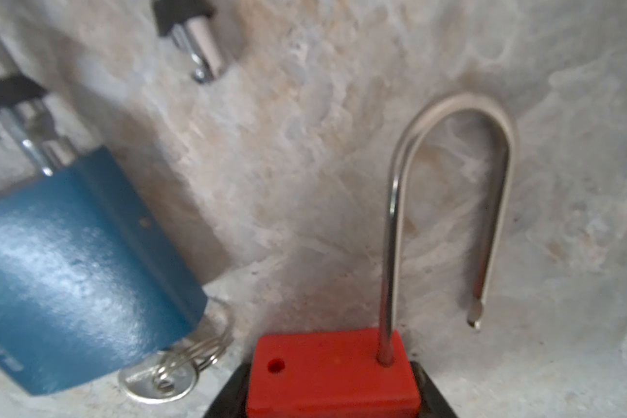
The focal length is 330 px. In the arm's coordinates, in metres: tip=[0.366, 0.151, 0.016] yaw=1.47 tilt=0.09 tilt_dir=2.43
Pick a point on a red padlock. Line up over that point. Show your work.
Red padlock: at (332, 397)
Going straight down, the gripper lands at: (316, 384)
Error right in the picture: about 0.003 m
Error up in the picture: about 0.015 m, after correcting for the viewing angle (in raw pixels, the point is below the landing spot)
Picture right, in the arm's axes = (cos(yaw), sin(yaw)) = (cos(1.47), sin(1.47)) = (0.101, 0.995)
Picture up, in the arm's axes = (-sin(yaw), cos(yaw)) = (-0.995, 0.101)
Move = error right * picture right + error up * picture up = 0.003 * (0.101, 0.995) + 0.015 * (-0.995, 0.101) = (-0.015, 0.005) m
New position = tip + move = (0.366, 0.151) + (-0.015, 0.005) = (0.351, 0.156) m
Distance to move = sqrt((-0.015)^2 + 0.005^2) = 0.016 m
Lined up before moving (within 0.02 m)? 0.016 < 0.02, so yes
